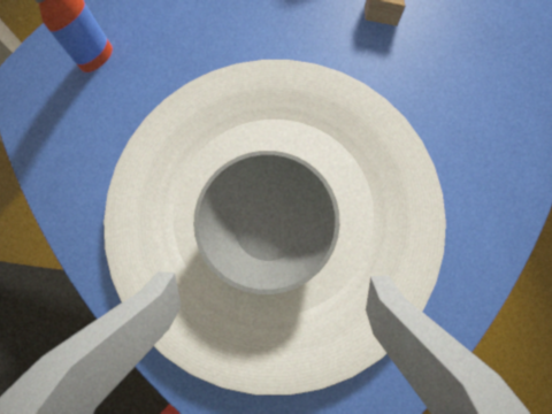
- Is the bowl at column 266, row 222 located more distant from the camera compared to the surface at column 124, row 386?
1: No
2: Yes
- 1: No
- is the camera less than 30 centimetres away from the plate at column 365, row 186
1: Yes
2: No
- 1: Yes
- Where along the depth axis is the surface at column 27, row 345, counting from the camera?
1: 42.6 centimetres
2: 93.3 centimetres
- 1: 42.6 centimetres
- how far past the bottle at column 76, row 32 is the block at column 384, row 10, depth-wise
1: 4.1 centimetres
2: 5.9 centimetres
3: 2.8 centimetres
- 1: 4.1 centimetres
- Now determine: the surface at column 35, row 107 or the surface at column 314, row 334, which is farther from the camera?
1: the surface at column 35, row 107
2: the surface at column 314, row 334
- 1: the surface at column 35, row 107
- Depth of the surface at column 542, row 53 from the viewer?
1: 26.6 centimetres
2: 13.0 centimetres
- 1: 26.6 centimetres
- Does the surface at column 9, row 81 fall at a range of less than 21 centimetres from the camera?
1: No
2: Yes
- 1: No
- Estimate the camera's range to the surface at column 307, row 10.
1: 27.2 centimetres
2: 13.5 centimetres
3: 3.3 centimetres
4: 6.7 centimetres
- 1: 27.2 centimetres
